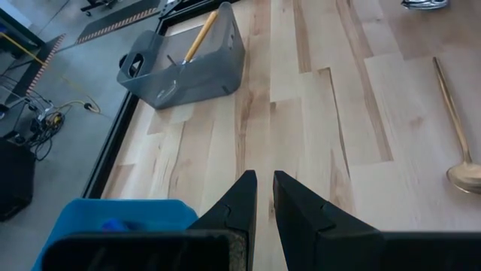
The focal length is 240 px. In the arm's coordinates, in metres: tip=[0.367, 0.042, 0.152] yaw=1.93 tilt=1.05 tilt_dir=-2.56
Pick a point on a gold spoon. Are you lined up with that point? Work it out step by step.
Gold spoon: at (463, 174)
Spot straight below the gripper: (317, 255)
Gap right in the picture ≈ 0.133 m
Gap up in the picture ≈ 0.046 m
Picture right, in the arm's axes = (cos(yaw), sin(yaw)) = (cos(1.93), sin(1.93)) = (-0.352, 0.936)
Picture up, in the arm's axes = (-sin(yaw), cos(yaw)) = (-0.936, -0.352)
Move = gap right * picture right + gap up * picture up = 0.133 * (-0.352, 0.936) + 0.046 * (-0.936, -0.352) = (-0.090, 0.108) m
Goal = tip + move = (0.367, 0.042) + (-0.090, 0.108) = (0.277, 0.150) m
Length of the move = sqrt((-0.090)^2 + 0.108^2) = 0.141 m
Lined up (within 0.02 m)? 0.141 >= 0.02, so no
